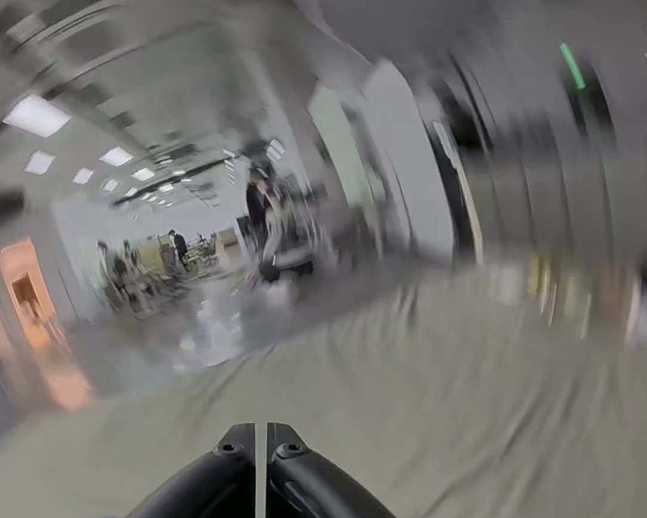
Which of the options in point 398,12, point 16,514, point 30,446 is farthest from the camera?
point 398,12

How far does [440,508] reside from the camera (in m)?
0.399

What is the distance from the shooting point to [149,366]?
268.0 cm

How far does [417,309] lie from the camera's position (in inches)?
47.50

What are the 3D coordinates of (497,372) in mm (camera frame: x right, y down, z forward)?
(409, 250, 701)

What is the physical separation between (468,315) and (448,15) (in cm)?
111.4

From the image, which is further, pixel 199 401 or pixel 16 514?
pixel 199 401

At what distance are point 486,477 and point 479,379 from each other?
0.935 feet

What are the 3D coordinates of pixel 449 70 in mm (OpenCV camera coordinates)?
(573, -804, 1281)

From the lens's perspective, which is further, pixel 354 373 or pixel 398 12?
pixel 398 12

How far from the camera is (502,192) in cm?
121.2

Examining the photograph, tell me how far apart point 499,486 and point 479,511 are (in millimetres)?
56

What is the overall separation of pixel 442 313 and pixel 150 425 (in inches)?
38.25

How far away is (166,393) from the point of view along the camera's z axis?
966mm

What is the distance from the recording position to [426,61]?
1269mm

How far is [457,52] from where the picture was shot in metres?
1.204

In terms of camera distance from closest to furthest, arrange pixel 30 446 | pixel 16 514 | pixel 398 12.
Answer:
pixel 16 514 < pixel 30 446 < pixel 398 12

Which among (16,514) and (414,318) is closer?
(16,514)

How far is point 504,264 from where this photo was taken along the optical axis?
4.304ft

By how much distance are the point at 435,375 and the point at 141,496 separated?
701 millimetres

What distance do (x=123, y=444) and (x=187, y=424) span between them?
183 millimetres

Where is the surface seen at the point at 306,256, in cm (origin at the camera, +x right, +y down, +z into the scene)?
(-21.1, -3.5, 436.3)

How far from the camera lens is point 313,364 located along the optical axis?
0.989m
